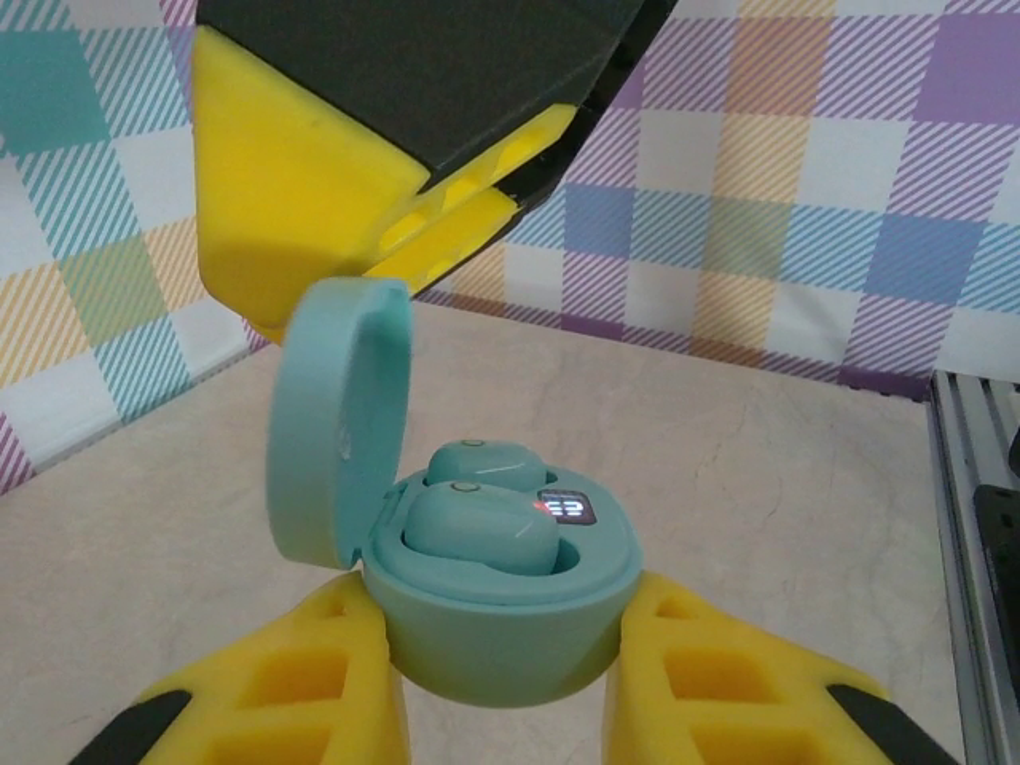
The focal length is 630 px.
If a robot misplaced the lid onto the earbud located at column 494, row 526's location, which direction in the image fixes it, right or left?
Left
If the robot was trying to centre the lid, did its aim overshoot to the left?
No
